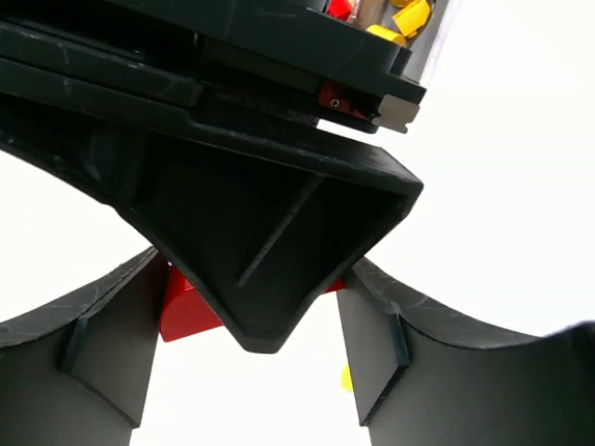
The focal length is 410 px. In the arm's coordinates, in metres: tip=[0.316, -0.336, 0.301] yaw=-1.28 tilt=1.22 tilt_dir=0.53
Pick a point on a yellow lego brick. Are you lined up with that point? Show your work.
Yellow lego brick: at (411, 18)
Spot straight below the gripper: (424, 291)
Error right in the picture ~ 0.026 m, ignoring height (the point only appears left of the landing spot because of the viewpoint)
Error up in the picture ~ 0.255 m
Picture right, in the arm's axes = (cos(yaw), sin(yaw)) = (cos(-1.28), sin(-1.28)) = (0.287, -0.958)
Picture up, in the arm's axes = (-sin(yaw), cos(yaw)) = (0.958, 0.287)
Move = error right * picture right + error up * picture up = 0.026 * (0.287, -0.958) + 0.255 * (0.958, 0.287) = (0.252, 0.048) m
New position = tip + move = (0.316, -0.336) + (0.252, 0.048) = (0.568, -0.288) m
Length of the move = sqrt(0.252**2 + 0.048**2) = 0.257 m
Lined up (within 0.02 m)? 0.257 >= 0.02, so no
